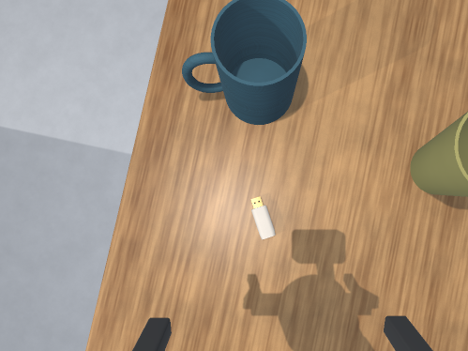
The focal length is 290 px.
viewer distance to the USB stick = 0.345 meters
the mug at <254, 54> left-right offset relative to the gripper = Left by 0.007 meters
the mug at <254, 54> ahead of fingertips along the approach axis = 0.290 meters
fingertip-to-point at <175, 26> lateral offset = Left by 0.105 meters
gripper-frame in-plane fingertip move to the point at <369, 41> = Right by 0.136 meters, then up by 0.172 meters
